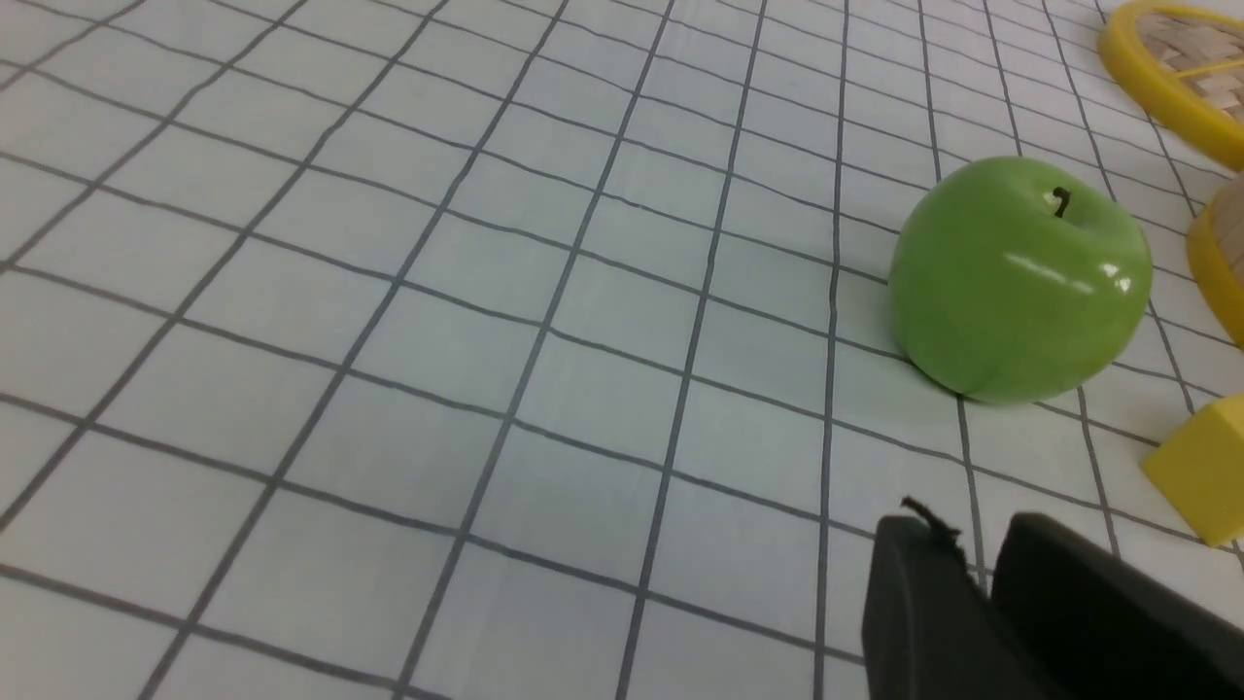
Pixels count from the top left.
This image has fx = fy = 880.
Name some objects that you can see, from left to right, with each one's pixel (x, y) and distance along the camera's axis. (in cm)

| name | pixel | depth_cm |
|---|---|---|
| green apple | [1013, 279] | 27.1 |
| yellow round object | [1162, 89] | 52.1 |
| yellow round object | [1195, 237] | 42.7 |
| yellow block | [1199, 470] | 29.3 |

